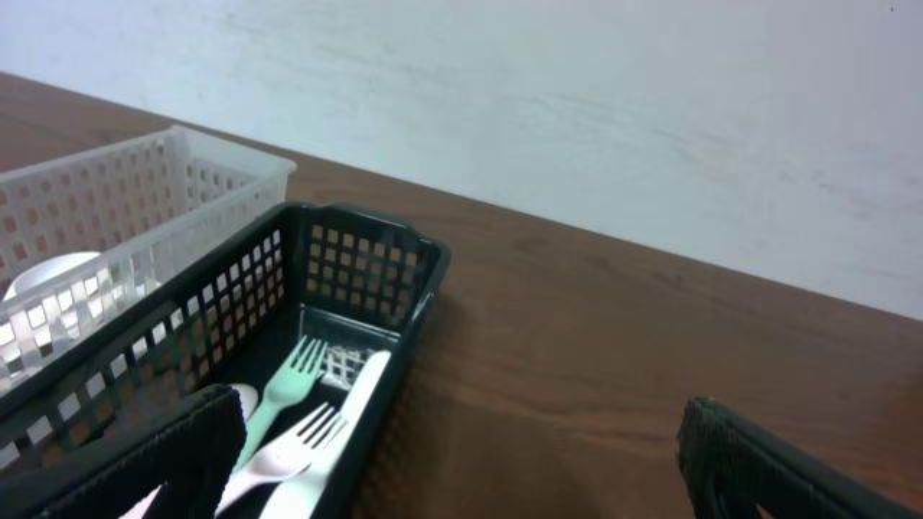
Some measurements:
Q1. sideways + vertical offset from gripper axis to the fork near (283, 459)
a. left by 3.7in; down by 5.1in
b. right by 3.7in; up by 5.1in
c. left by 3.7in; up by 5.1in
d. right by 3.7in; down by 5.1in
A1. a

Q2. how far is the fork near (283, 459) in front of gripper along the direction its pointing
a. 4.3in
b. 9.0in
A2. a

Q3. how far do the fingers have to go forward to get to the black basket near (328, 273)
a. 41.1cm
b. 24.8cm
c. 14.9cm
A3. b

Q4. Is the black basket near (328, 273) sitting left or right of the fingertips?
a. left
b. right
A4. a

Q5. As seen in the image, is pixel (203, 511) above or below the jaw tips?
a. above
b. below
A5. b

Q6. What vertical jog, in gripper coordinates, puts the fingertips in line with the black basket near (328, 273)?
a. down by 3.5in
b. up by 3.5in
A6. a

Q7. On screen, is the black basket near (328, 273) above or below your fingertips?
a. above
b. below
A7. a

